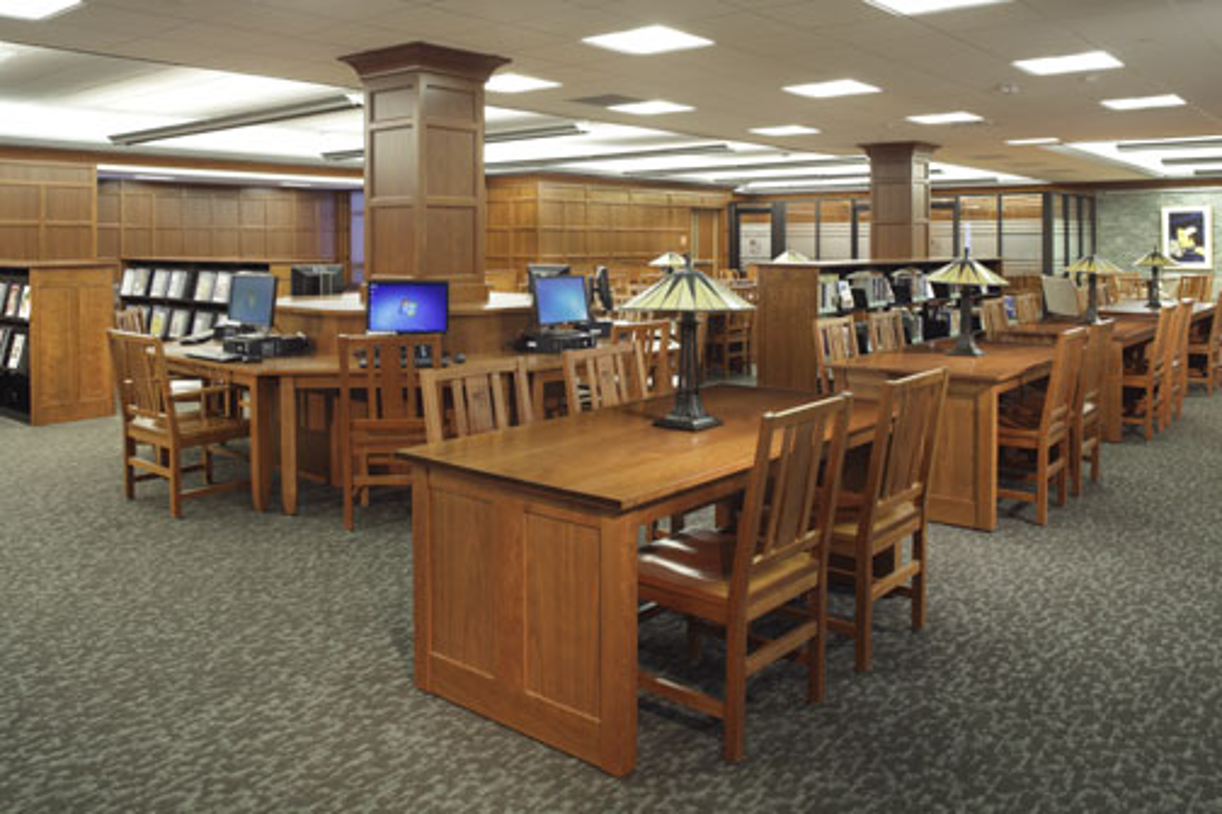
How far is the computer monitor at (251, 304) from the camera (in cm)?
644.1
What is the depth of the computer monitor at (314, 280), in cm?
755.1
